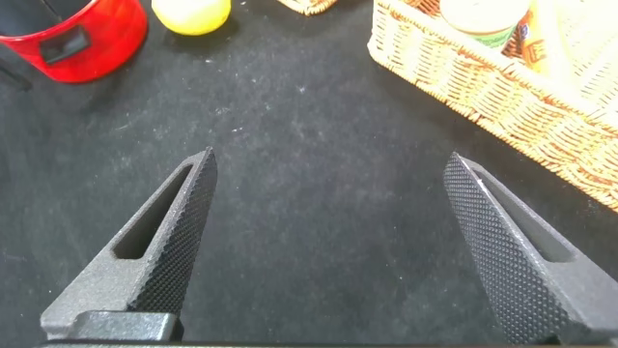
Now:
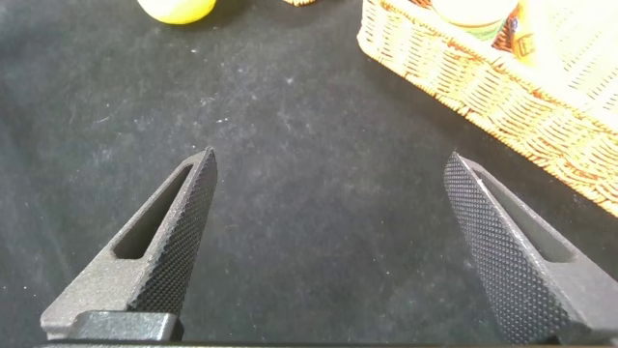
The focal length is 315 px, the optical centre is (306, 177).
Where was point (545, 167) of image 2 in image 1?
[557, 172]
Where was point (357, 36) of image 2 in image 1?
[368, 44]
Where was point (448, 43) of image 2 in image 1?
[458, 52]
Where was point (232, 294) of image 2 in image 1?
[247, 298]
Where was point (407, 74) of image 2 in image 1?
[417, 82]
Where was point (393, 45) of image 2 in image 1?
[403, 53]
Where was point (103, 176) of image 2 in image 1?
[123, 183]
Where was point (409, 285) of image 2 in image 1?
[423, 290]
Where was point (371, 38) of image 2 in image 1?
[381, 46]
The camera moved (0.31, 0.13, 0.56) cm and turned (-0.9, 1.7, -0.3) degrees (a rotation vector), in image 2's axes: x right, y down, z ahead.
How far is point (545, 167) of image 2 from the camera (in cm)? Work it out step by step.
Match in image 1: (557, 172)
Lens distortion: small
Corrected for the turn = (557, 172) rotated by (0.9, -1.7, 0.3) degrees = (542, 168)
Disparity in x = 542 − 545 = -3 px, too small to triangulate
Depth ≈ 23.2 cm
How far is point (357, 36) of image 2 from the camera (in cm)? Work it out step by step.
Match in image 1: (368, 44)
Lens distortion: small
Corrected for the turn = (368, 44) rotated by (0.9, -1.7, 0.3) degrees = (359, 39)
Disparity in y = 39 − 36 = 3 px, too small to triangulate
Depth ≈ 30.7 cm
